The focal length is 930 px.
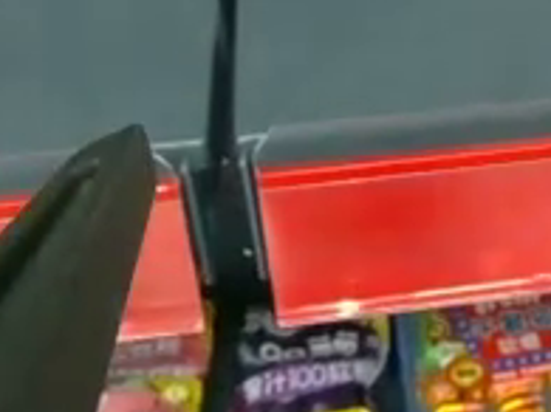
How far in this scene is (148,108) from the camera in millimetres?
244

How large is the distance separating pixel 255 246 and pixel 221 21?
7.4cm

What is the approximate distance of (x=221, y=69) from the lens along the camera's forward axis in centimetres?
26.1

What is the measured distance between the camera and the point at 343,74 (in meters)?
0.240

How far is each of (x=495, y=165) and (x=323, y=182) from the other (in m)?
0.042

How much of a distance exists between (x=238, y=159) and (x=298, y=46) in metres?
0.041

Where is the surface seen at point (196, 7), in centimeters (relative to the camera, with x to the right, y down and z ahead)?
(-2.1, -5.7, 27.3)

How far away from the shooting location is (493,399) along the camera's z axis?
58.3cm

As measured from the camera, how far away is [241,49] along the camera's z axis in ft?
0.837

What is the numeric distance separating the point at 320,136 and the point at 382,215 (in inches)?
0.96

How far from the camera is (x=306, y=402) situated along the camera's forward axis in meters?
0.625

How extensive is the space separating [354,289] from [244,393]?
42.6 centimetres

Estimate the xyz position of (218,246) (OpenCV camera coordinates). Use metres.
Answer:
(-0.013, 0.011, 0.239)

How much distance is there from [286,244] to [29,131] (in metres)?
0.070

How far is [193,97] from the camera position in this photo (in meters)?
0.244

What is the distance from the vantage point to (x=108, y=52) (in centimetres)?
26.3

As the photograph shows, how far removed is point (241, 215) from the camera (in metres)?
0.233

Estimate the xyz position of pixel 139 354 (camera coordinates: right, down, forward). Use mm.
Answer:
(-90, 103, 666)
